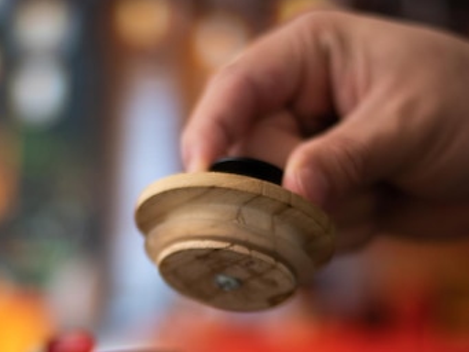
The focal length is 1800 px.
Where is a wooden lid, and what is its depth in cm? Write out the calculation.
Location: (233, 238)
Edges: (135, 216), (329, 259)
Apparent size = sqrt((329 - 135)**2 + (259 - 216)**2) = 199 px
Physical size ~ 7.2 cm
Distance from the camera = focal length * physical size / apparent size = 1800 * 7.2 / 199 = 65.1 cm
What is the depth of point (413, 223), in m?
0.86
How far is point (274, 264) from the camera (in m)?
0.66
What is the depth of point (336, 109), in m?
0.82
